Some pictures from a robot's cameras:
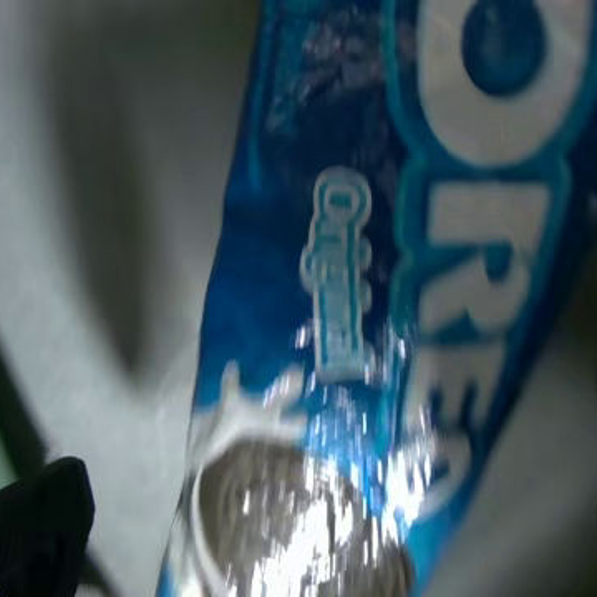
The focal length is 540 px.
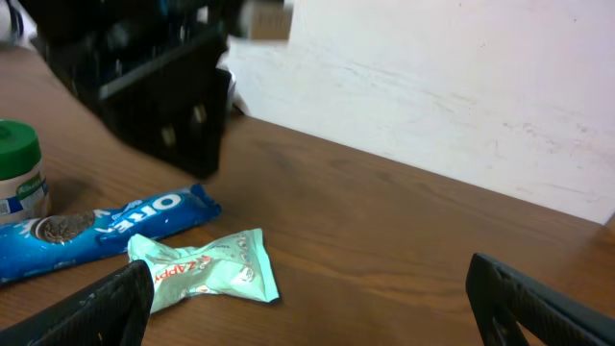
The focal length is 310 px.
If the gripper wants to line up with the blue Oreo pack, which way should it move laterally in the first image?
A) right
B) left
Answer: A)
